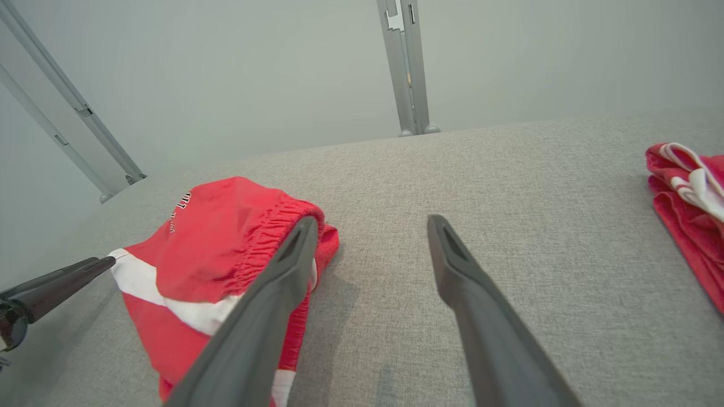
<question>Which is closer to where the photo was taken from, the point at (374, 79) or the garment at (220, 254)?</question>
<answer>The garment at (220, 254).</answer>
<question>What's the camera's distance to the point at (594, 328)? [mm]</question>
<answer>153 mm.</answer>
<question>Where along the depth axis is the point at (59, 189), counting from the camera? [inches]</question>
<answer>31.3 in.</answer>
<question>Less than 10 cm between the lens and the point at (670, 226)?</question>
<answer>Nope.</answer>
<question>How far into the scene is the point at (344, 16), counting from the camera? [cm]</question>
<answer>57.6 cm.</answer>
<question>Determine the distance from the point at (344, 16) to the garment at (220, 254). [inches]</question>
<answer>23.5 in.</answer>
